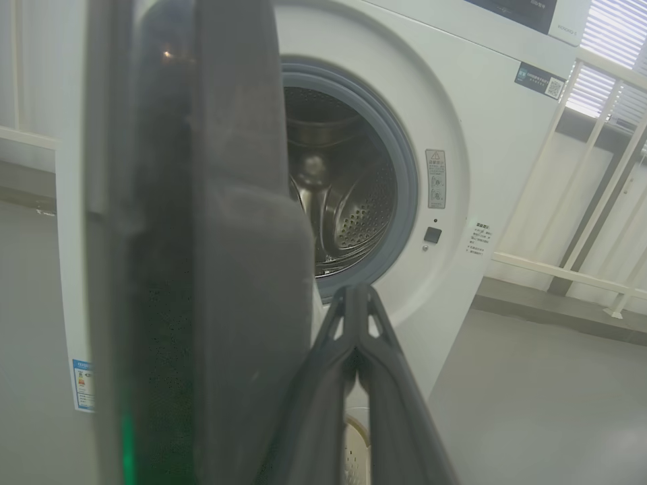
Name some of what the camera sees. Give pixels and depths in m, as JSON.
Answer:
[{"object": "white washing machine", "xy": [472, 134], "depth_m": 0.413}, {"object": "white railing", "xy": [641, 290], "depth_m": 1.435}]

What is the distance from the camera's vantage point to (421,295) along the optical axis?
1.638ft

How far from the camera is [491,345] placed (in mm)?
1110

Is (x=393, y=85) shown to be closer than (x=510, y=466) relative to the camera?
Yes

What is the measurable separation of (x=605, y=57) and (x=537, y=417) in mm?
1334

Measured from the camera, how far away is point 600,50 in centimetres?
118.8

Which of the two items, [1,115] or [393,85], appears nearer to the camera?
[393,85]

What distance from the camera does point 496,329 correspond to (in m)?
1.237

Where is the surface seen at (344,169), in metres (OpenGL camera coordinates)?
(0.053, 0.172, -0.795)

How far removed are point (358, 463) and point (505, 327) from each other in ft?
3.422

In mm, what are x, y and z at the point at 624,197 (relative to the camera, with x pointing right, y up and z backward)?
(1388, 216, -1352)

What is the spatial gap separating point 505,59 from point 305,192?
50.6cm

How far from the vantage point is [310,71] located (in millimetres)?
418

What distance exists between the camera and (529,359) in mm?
1082

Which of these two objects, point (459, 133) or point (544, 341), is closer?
point (459, 133)

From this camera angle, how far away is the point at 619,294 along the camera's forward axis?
4.831ft

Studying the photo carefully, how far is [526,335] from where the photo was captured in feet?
4.086

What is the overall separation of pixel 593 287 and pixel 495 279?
0.540 m
